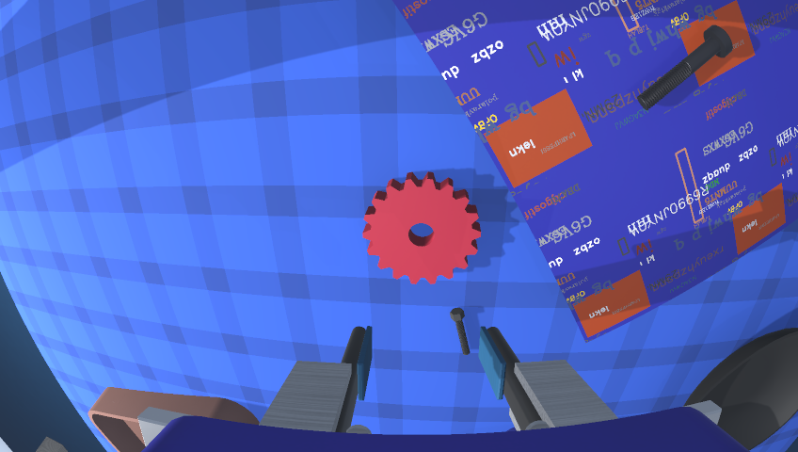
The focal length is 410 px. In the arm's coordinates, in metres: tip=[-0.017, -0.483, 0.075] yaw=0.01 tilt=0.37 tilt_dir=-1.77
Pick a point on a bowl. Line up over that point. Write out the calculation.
Bowl: at (755, 387)
Going straight down, the gripper lands at: (429, 282)
Error right in the picture ≈ 0.261 m
Error up in the picture ≈ -0.097 m
Picture right, in the arm's axes = (cos(yaw), sin(yaw)) = (cos(0.01), sin(0.01)) = (1.000, 0.010)
Picture up, in the arm's axes = (-sin(yaw), cos(yaw)) = (-0.010, 1.000)
Move = error right × picture right + error up × picture up = 0.261 × (1.000, 0.010) + (-0.097) × (-0.010, 1.000) = (0.262, -0.094) m
New position = tip + move = (-0.017, -0.483) + (0.262, -0.094) = (0.245, -0.577) m
Distance to move = √(0.262² + (-0.094)²) = 0.278 m
Lined up to begin with (within 0.02 m)? 0.278 ≥ 0.02, so no
